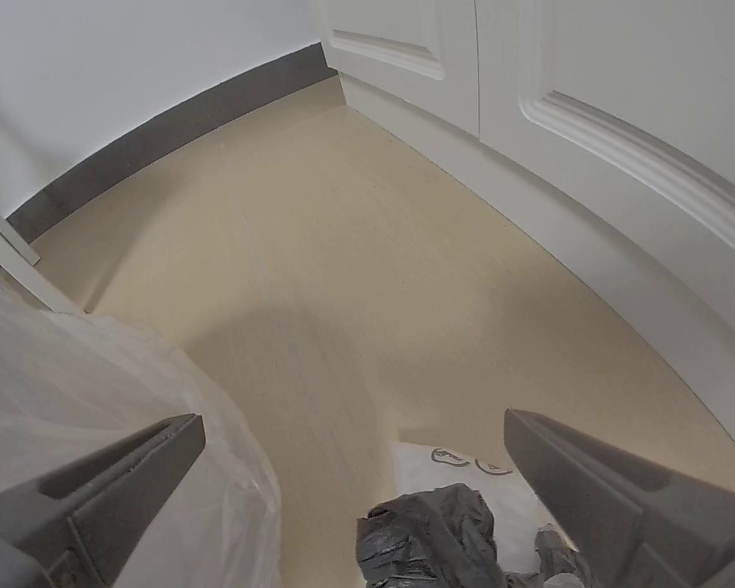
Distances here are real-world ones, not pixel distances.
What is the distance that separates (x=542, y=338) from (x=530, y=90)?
0.196 meters

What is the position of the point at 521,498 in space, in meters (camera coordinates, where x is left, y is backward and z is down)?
(-0.088, -0.165, 0.118)

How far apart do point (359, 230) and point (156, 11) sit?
635 millimetres

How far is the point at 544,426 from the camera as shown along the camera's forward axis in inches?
3.28

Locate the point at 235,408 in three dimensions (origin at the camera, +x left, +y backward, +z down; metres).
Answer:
(0.116, -0.276, 0.104)

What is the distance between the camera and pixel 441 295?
0.305 meters

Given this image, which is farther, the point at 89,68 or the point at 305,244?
the point at 89,68

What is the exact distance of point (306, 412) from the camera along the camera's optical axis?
0.265 meters

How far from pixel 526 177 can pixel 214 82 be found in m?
0.687

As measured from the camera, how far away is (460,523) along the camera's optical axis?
82mm

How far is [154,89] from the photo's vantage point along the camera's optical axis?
541 millimetres

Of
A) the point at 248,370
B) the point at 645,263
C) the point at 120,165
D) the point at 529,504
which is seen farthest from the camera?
the point at 120,165

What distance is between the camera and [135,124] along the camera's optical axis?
570 millimetres

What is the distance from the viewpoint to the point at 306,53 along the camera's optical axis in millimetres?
639

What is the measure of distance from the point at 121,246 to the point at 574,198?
0.624 meters

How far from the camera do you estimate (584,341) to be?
25.0cm

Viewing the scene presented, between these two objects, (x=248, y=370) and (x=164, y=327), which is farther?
(x=164, y=327)

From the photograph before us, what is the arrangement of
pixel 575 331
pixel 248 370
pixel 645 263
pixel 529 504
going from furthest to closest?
pixel 248 370, pixel 575 331, pixel 645 263, pixel 529 504

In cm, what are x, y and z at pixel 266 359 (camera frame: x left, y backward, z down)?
(9.4, -30.0, 6.3)

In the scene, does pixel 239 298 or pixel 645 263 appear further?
pixel 239 298

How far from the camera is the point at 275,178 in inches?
18.81

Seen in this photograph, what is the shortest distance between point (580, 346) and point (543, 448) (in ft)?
0.701

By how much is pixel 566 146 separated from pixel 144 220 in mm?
617
